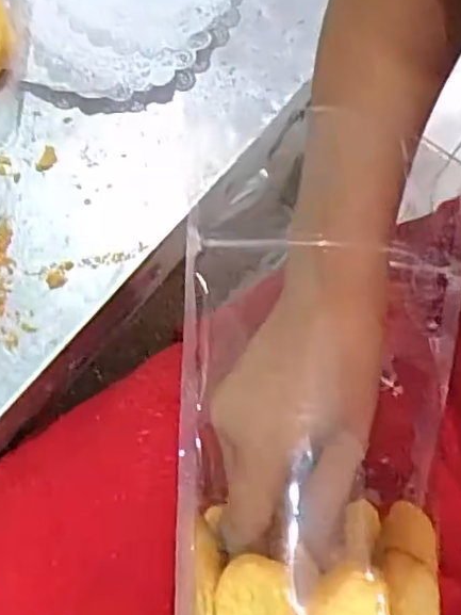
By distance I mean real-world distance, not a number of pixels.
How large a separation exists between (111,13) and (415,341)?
0.299 m

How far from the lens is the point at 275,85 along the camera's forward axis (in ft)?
1.501

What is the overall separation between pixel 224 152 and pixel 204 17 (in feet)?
0.342

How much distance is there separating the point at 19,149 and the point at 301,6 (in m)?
0.233

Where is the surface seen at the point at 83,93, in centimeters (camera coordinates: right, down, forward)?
(-10.0, -14.6, 43.4)

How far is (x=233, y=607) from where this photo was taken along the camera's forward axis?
0.971 ft

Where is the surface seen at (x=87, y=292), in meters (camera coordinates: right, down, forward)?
(-0.088, -0.009, 0.401)

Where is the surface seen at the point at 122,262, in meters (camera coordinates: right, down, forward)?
(-0.067, -0.028, 0.408)

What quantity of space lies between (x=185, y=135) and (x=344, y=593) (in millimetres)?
289

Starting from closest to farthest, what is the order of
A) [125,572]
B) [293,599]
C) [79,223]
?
[293,599] < [125,572] < [79,223]

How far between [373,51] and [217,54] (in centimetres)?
18.4

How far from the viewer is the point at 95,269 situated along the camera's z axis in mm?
404

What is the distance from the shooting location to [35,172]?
1.388 feet

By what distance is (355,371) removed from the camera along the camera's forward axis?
0.317m

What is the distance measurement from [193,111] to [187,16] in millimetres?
71

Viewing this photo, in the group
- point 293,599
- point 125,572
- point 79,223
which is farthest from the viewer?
point 79,223

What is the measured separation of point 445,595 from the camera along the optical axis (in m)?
0.377

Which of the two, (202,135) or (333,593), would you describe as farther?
(202,135)

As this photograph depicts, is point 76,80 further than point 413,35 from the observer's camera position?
Yes

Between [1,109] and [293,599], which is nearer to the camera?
[293,599]

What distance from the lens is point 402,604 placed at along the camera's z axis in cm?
30.0

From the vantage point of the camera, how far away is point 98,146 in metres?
0.429

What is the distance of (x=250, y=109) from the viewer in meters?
0.450
